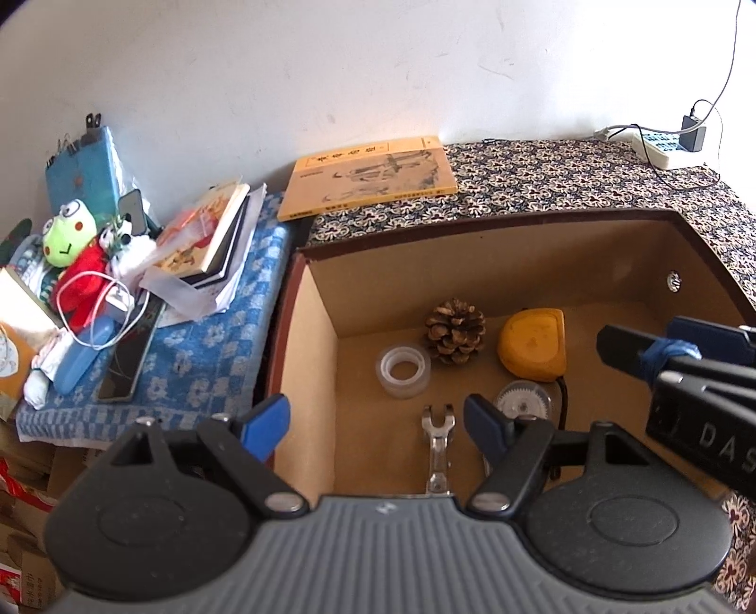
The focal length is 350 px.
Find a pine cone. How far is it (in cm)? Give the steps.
Pixel: (455, 325)
Opposite edges: (454, 298), (457, 363)
Apparent size = sqrt((457 - 454)**2 + (363 - 298)**2) = 65 px
True size ~ 5.1 cm
Depth = focal length * true size / apparent size = 350 * 5.1 / 65 = 27.5 cm
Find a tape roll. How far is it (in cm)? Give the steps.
Pixel: (402, 388)
Opposite edges: (376, 371), (430, 371)
Apparent size = 430 - 376 = 54 px
True size ~ 4.1 cm
Depth = focal length * true size / apparent size = 350 * 4.1 / 54 = 26.6 cm
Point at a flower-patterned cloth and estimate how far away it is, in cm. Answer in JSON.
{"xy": [502, 177], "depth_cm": 45.6}
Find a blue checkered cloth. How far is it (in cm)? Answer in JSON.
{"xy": [201, 370], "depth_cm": 33.8}
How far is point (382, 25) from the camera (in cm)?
39.0
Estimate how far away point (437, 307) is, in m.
0.283
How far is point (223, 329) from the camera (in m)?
0.370
